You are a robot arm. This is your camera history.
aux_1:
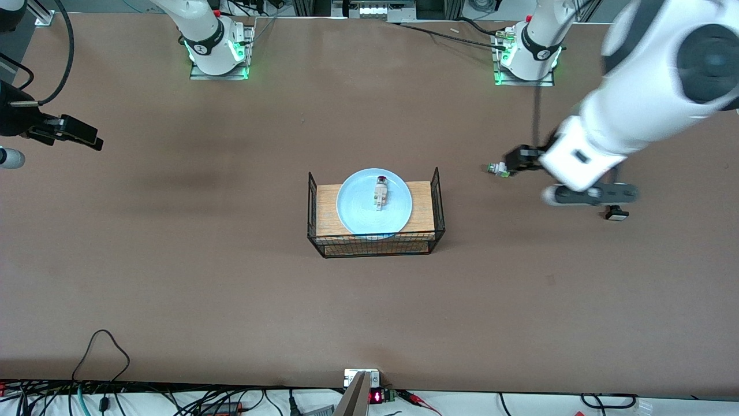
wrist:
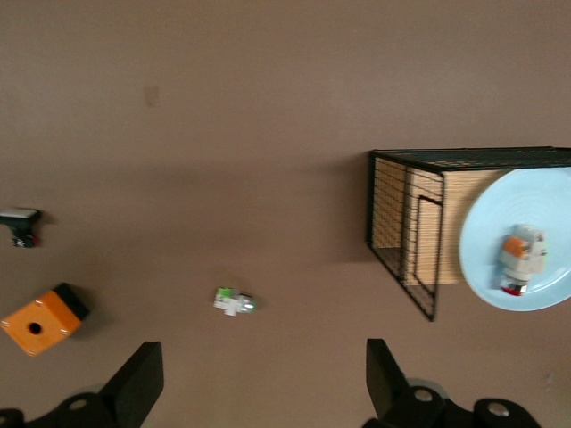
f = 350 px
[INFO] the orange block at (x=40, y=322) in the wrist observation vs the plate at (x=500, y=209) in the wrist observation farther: the orange block
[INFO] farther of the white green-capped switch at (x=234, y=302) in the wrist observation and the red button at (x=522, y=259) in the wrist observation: the white green-capped switch
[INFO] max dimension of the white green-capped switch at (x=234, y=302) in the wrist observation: 68mm
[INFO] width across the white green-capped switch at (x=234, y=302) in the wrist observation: 44mm
